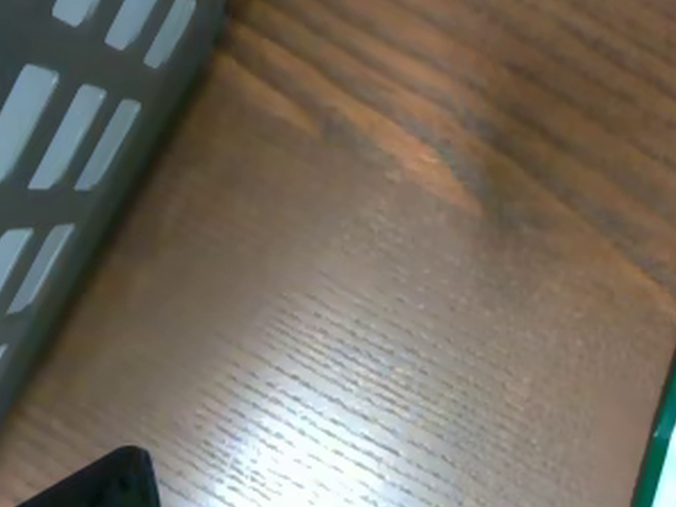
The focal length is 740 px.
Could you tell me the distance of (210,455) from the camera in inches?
9.74

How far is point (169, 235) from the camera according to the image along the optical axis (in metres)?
0.250

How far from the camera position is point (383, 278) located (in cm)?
23.6

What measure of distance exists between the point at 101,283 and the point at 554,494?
0.524 feet

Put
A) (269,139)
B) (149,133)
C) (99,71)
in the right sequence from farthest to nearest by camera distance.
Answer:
(269,139) → (149,133) → (99,71)

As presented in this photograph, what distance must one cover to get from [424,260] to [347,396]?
0.050m

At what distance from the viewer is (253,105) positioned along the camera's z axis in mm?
244

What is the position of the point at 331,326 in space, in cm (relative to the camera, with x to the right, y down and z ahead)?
(-0.1, 2.3, 23.9)

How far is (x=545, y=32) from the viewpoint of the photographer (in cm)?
22.5

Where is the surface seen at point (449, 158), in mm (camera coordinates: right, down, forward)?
(36, -30, 231)

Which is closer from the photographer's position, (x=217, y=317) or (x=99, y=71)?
(x=99, y=71)

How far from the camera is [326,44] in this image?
239 millimetres

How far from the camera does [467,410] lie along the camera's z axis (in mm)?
230

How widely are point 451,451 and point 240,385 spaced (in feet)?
0.231

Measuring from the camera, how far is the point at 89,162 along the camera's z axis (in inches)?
7.52

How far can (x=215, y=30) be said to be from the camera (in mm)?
232

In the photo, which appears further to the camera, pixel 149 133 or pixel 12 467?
pixel 12 467

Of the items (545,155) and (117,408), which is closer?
(545,155)

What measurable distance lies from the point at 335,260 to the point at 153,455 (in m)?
0.086

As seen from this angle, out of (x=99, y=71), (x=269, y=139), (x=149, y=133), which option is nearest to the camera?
(x=99, y=71)

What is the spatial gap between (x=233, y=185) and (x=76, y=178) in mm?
65

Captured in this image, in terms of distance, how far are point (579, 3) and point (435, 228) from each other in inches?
3.33

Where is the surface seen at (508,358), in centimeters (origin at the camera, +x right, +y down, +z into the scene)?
(5.4, 3.3, 22.7)
